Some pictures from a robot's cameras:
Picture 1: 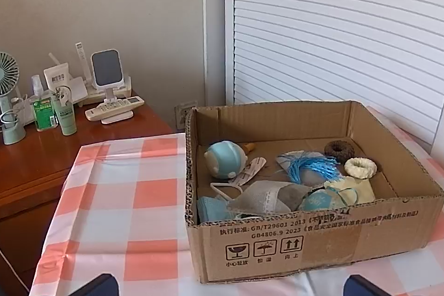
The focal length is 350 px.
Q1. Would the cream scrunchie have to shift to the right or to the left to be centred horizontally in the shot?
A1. Left

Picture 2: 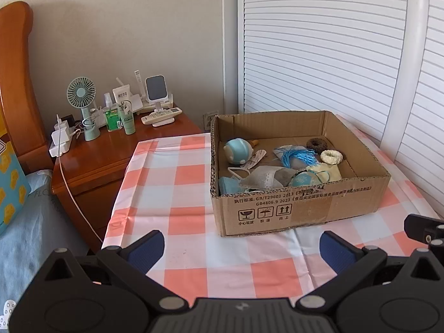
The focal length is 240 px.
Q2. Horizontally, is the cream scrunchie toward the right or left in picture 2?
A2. Right

